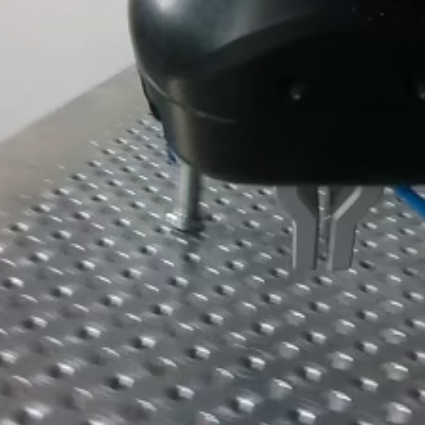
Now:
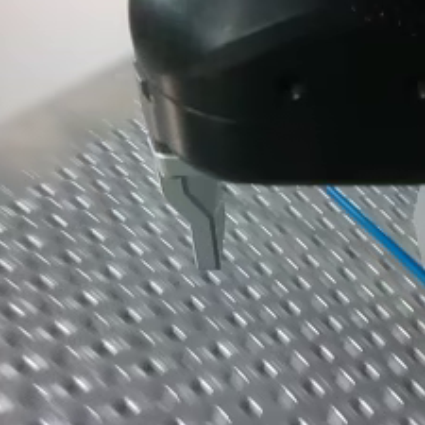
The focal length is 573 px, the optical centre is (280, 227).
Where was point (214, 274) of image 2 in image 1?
[227, 285]
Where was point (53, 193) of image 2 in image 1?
[28, 229]
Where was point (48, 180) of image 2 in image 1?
[20, 217]
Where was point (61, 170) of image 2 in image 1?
[35, 206]
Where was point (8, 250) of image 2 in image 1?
out of view
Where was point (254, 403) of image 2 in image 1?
out of view
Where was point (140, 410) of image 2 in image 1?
out of view
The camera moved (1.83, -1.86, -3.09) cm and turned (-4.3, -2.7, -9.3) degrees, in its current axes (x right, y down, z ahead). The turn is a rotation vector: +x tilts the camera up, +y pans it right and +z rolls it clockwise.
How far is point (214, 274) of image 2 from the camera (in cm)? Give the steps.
Same point in image 1: (227, 285)
Lens distortion: small
Without the rotation = (227, 285) rotated by (4.3, 2.7, 9.3) degrees = (249, 235)
Shift in y = 235 - 274 = -39 px
Pixels from centre = 235 - 227 = 8 px
Depth = (focal length * move down - pixels from centre * move ahead) / shift = (573 * (-1.86) - 8 * (-3.09)) / (-39) = (-1065.78 - (-24.72)) / (-39) = -1041.06 / (-39) = 26.7 cm
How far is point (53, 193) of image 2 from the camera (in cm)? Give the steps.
Same point in image 1: (28, 229)
Lens distortion: small
Without the rotation = (28, 229) rotated by (4.3, 2.7, 9.3) degrees = (65, 148)
Shift in y = 148 - 193 = -45 px
Pixels from centre = 148 - 227 = -79 px
Depth = (focal length * move down - pixels from centre * move ahead) / shift = (573 * (-1.86) - (-79) * (-3.09)) / (-45) = (-1065.78 - 244.11) / (-45) = -1309.89 / (-45) = 29.1 cm
